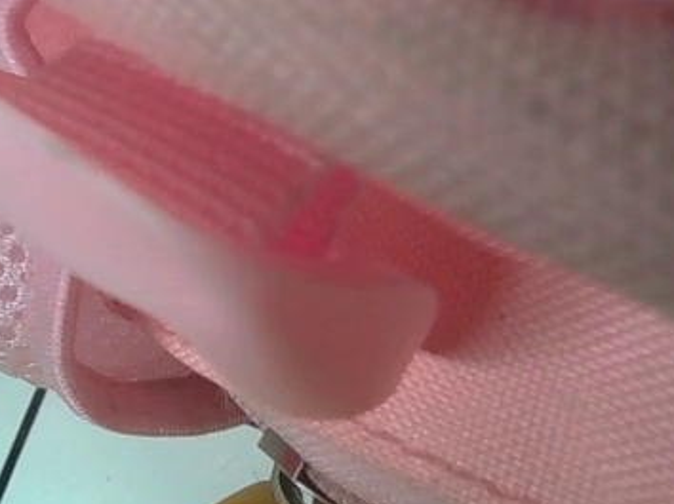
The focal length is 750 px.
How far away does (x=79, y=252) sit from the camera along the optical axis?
5.8cm

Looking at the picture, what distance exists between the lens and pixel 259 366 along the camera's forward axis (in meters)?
0.054

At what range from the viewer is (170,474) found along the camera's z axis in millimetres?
143

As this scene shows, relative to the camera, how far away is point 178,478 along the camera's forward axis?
0.465ft

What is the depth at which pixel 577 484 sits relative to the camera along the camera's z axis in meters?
0.063

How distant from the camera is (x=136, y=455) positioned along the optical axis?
0.149m

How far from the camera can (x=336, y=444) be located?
0.065 m

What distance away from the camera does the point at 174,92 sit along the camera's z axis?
0.058 metres

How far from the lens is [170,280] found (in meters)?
0.053
